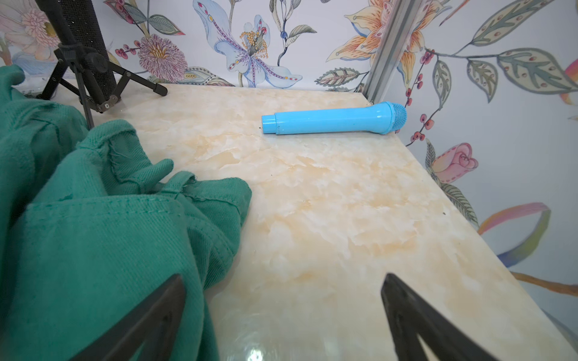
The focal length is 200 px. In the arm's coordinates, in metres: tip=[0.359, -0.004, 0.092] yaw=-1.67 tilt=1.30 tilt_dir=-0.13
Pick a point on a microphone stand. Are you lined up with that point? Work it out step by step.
Microphone stand: pixel (81, 58)
Spot straight below the gripper: (272, 331)
Gap right in the picture ≈ -0.252 m
Gap up in the picture ≈ 0.232 m
Picture right, in the arm's axes = (cos(yaw), sin(yaw)) = (cos(-1.67), sin(-1.67)) = (-0.099, -0.995)
Picture up, in the arm's axes = (-sin(yaw), cos(yaw)) = (0.995, -0.099)
Move = gap right · picture right + gap up · picture up = -0.252 · (-0.099, -0.995) + 0.232 · (0.995, -0.099) = (0.256, 0.228) m
Target = tip + move = (0.359, -0.004) + (0.256, 0.228) = (0.615, 0.224) m
Length of the move = √(0.256² + 0.228²) = 0.343 m
Lined up (within 0.02 m)? 0.343 ≥ 0.02, so no
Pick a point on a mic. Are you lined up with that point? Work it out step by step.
Mic: pixel (380, 118)
Spot straight below the gripper: (272, 331)
Gap right in the picture ≈ 0.155 m
Gap up in the picture ≈ 0.254 m
Picture right, in the arm's axes = (cos(yaw), sin(yaw)) = (cos(-1.67), sin(-1.67)) = (-0.099, -0.995)
Picture up, in the arm's axes = (-sin(yaw), cos(yaw)) = (0.995, -0.099)
Move = gap right · picture right + gap up · picture up = 0.155 · (-0.099, -0.995) + 0.254 · (0.995, -0.099) = (0.237, -0.179) m
Target = tip + move = (0.359, -0.004) + (0.237, -0.179) = (0.596, -0.183) m
Length of the move = √(0.237² + (-0.179)²) = 0.297 m
Lined up (within 0.02 m)? 0.297 ≥ 0.02, so no
